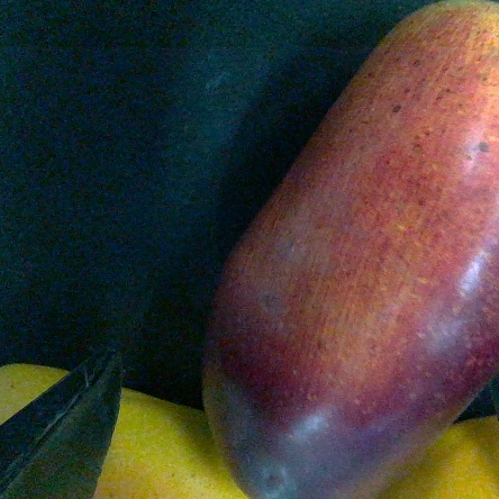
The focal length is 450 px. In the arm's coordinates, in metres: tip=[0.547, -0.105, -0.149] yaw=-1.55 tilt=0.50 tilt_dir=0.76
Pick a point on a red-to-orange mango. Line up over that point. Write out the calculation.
Red-to-orange mango: at (404, 257)
Where the gripper would land: (304, 363)
Offset right in the image ≈ 0.022 m
Offset up in the image ≈ 0.029 m
Image right, in the arm's axes = (cos(yaw), sin(yaw)) = (cos(-1.55), sin(-1.55)) = (0.021, -1.000)
Image up, in the arm's axes = (-sin(yaw), cos(yaw)) = (1.000, 0.021)
Move = offset right × image right + offset up × image up = 0.022 × (0.021, -1.000) + 0.029 × (1.000, 0.021) = (0.029, -0.021) m
New position = tip + move = (0.547, -0.105) + (0.029, -0.021) = (0.576, -0.126) m
Distance to move = √(0.029² + (-0.021)²) = 0.036 m
Lined up to begin with (within 0.02 m)? 0.036 ≥ 0.02, so no
